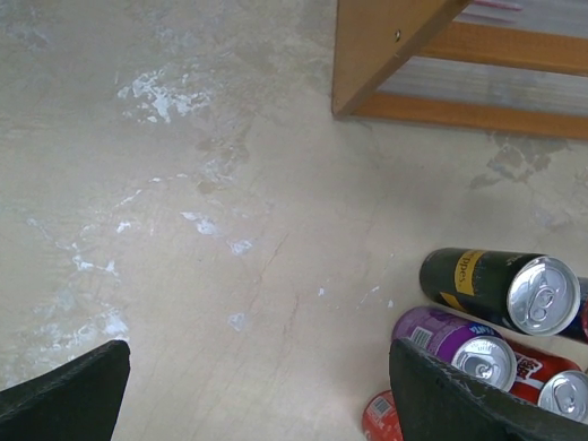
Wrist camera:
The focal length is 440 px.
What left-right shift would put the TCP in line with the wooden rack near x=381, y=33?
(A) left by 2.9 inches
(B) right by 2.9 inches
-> (B) right by 2.9 inches
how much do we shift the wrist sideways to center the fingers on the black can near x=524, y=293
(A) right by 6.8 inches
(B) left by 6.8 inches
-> (A) right by 6.8 inches
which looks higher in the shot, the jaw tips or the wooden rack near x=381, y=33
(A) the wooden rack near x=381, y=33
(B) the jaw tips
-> (A) the wooden rack near x=381, y=33
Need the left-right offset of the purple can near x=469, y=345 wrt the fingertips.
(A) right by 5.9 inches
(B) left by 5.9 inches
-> (A) right by 5.9 inches
